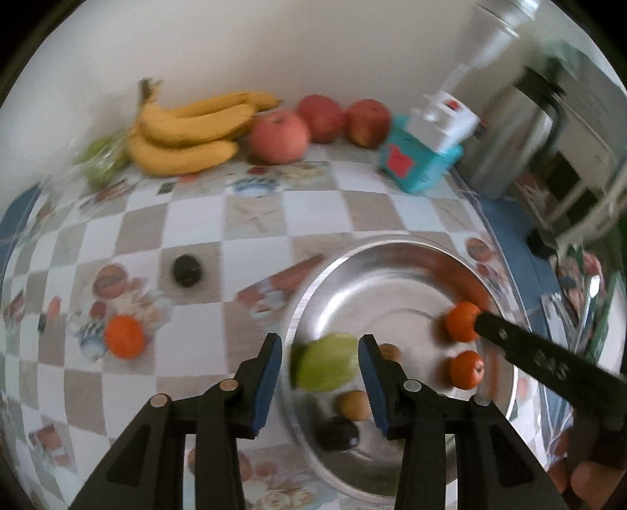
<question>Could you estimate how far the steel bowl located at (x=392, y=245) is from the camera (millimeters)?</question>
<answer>~212 millimeters</answer>
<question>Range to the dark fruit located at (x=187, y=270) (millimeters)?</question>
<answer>~181 millimeters</answer>
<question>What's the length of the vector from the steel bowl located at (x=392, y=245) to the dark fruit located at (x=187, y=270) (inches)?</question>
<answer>~7.1 inches</answer>
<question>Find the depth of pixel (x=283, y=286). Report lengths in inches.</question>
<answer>~8.3 inches</answer>
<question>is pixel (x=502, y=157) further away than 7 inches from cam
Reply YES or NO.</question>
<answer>YES</answer>
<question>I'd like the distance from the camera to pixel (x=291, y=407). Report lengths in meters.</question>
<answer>~0.139 meters</answer>
